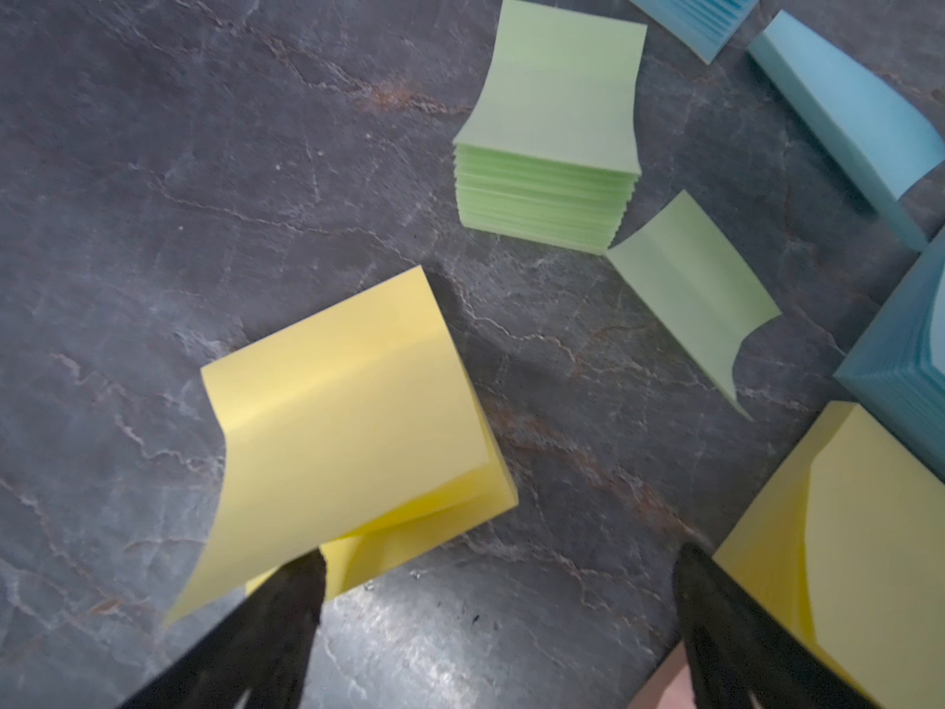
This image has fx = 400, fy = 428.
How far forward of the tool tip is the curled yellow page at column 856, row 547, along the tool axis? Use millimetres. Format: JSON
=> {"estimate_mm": 17}
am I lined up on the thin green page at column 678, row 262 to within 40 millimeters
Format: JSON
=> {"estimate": false}
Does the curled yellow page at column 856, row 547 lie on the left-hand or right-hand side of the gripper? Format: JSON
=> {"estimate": "right"}
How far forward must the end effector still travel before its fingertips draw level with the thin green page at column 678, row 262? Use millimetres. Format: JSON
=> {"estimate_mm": 77}
